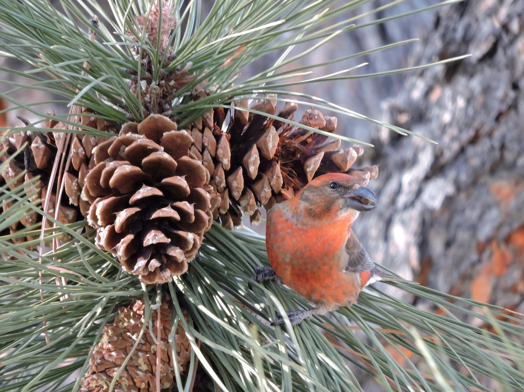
Question: What's the distance from my viewpoint to the pine cone near 150,198? In inches, please.
Answer: The pine cone near 150,198 sits about 16.5 inches away.

Question: Give me the depth of the spot at 169,84. In inches, please.
Answer: Depth: 17.7 inches.

Question: How far from the camera would you say the spot at 131,134 is? In inches, please.
Answer: The depth is 16.4 inches.

